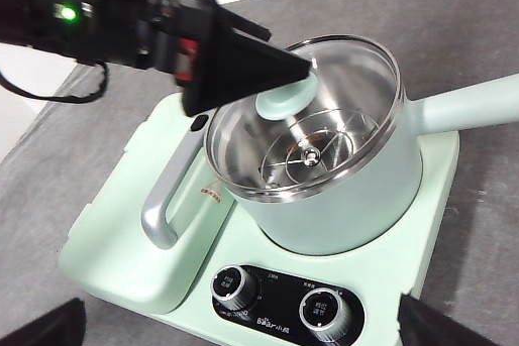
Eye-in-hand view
**In gripper-forward terms, how far away is the lid at pixel x=284, y=142 from the tips? A rough figure will do.**
about 10 inches

